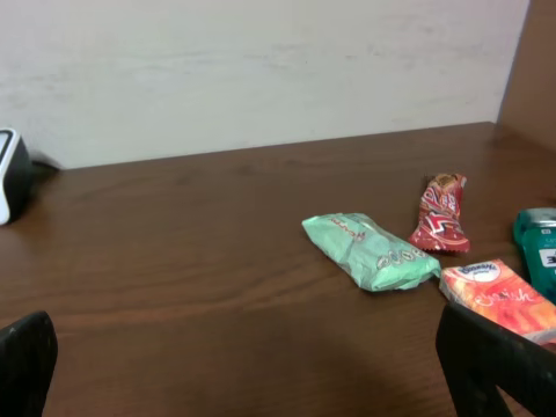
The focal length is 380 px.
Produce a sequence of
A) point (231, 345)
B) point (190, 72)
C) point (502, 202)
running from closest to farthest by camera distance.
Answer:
point (231, 345) → point (502, 202) → point (190, 72)

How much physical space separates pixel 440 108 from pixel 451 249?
34.7 cm

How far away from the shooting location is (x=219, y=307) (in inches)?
12.58

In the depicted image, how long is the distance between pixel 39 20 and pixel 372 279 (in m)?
0.505

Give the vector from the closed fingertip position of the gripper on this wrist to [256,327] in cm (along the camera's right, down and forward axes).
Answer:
(-0.8, 6.1, 20.7)

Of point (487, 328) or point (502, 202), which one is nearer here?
point (487, 328)

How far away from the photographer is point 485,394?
86mm

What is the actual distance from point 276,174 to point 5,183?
1.105 feet

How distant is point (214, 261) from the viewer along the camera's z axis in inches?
14.59

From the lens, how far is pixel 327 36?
21.06 inches

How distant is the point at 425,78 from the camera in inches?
23.52

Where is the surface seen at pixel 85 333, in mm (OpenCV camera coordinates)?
(-159, 103, 294)

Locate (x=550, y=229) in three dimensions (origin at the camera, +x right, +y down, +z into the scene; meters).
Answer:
(0.244, 0.019, 0.362)

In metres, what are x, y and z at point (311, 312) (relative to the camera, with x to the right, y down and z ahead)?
(0.026, 0.086, 0.316)

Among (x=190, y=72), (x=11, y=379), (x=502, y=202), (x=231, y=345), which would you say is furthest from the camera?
(x=190, y=72)

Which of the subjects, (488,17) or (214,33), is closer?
(214,33)

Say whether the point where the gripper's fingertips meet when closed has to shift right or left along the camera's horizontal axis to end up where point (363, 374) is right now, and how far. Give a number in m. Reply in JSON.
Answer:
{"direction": "right", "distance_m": 0.068}

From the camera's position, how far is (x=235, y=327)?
30.2 centimetres

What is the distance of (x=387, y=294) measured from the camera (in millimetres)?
332

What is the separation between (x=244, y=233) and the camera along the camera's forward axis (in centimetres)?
41.1

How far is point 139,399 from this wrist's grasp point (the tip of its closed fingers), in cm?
20.1

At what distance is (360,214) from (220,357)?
20.8 centimetres

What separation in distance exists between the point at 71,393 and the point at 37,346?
0.218 meters

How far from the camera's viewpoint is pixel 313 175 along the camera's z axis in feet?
1.707

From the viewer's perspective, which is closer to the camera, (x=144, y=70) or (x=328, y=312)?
(x=328, y=312)

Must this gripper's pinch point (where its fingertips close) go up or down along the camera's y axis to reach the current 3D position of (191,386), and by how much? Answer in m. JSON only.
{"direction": "down", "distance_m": 0.090}

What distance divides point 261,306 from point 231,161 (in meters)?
0.291
